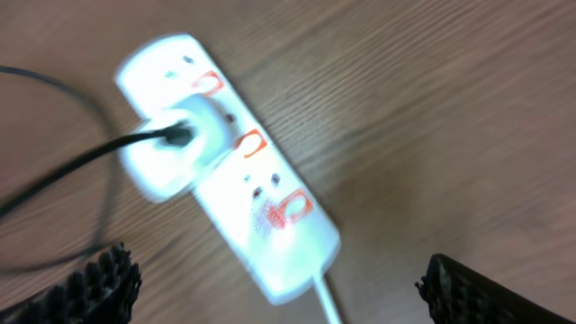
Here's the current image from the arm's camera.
<question>How far are the tips of the gripper jaws from the white adapter at [172, 153]? Reply in plain English.</question>
<answer>The gap between the jaw tips and the white adapter at [172, 153] is about 12.0 cm.</answer>
